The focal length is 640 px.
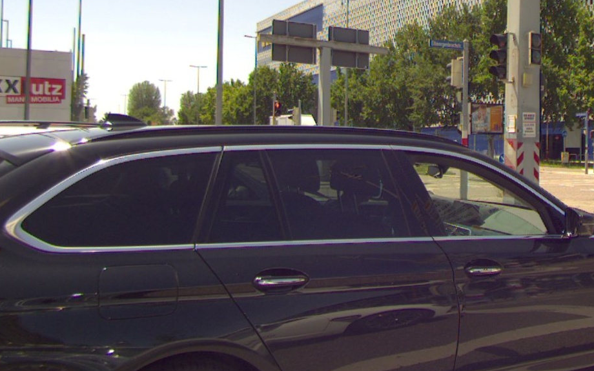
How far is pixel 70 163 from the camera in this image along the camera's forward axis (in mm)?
2352

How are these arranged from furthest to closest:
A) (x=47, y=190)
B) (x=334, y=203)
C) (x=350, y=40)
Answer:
(x=350, y=40) > (x=334, y=203) > (x=47, y=190)

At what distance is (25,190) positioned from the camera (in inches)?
88.3

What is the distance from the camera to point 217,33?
2330cm

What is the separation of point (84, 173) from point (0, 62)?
3564cm

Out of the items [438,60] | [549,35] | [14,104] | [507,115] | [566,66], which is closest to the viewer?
[507,115]

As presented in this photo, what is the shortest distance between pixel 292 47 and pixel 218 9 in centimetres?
541

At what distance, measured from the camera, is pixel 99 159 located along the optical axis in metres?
2.39

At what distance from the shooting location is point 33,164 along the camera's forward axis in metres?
2.43

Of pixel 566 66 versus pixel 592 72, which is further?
pixel 566 66

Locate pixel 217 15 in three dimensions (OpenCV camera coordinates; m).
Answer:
(-2.85, -5.99, 23.29)

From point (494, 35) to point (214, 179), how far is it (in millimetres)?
9422

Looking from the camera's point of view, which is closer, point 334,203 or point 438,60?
point 334,203

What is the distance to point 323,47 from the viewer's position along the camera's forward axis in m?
27.9

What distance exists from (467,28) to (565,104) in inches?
1015

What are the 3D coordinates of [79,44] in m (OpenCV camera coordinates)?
(-17.70, -11.16, 53.69)

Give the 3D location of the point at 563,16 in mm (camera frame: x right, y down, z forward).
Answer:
(25799, -15658, 58139)

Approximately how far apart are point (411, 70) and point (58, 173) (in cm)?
7440

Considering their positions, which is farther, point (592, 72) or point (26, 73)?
point (592, 72)

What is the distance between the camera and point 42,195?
2379 millimetres

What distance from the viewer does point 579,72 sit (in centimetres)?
5033

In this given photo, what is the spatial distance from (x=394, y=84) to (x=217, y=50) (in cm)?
5723

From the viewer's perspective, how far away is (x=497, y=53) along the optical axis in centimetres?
1087
